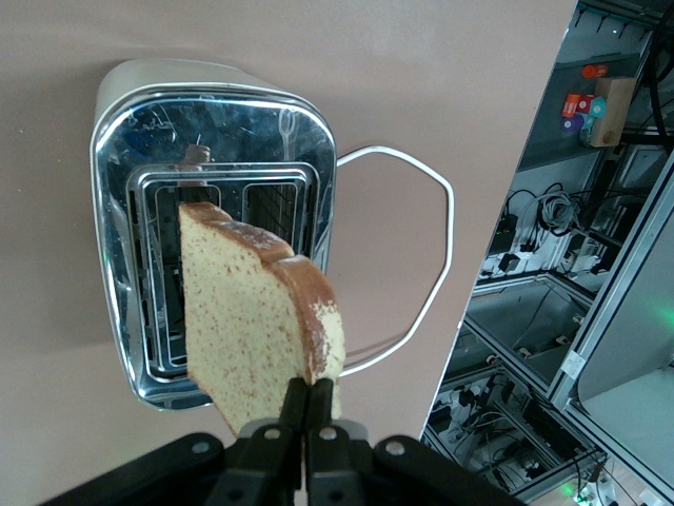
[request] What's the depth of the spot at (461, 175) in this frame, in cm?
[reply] 58 centimeters
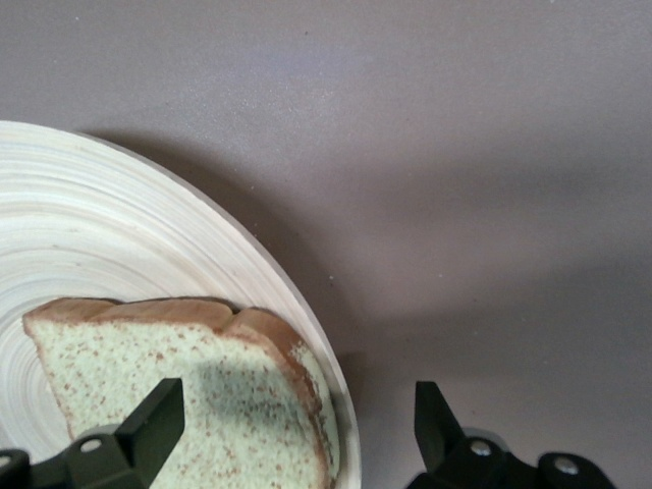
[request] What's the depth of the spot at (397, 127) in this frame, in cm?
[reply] 17 centimeters
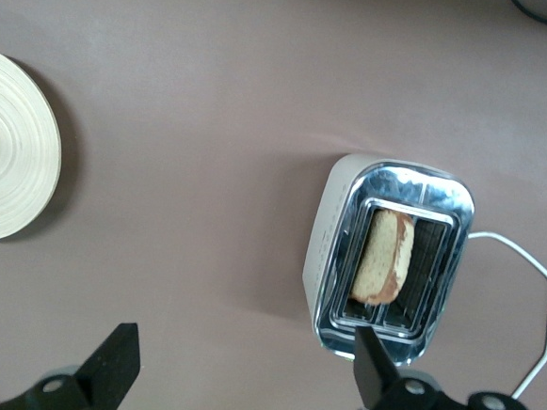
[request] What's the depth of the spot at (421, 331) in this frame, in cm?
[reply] 45 centimeters
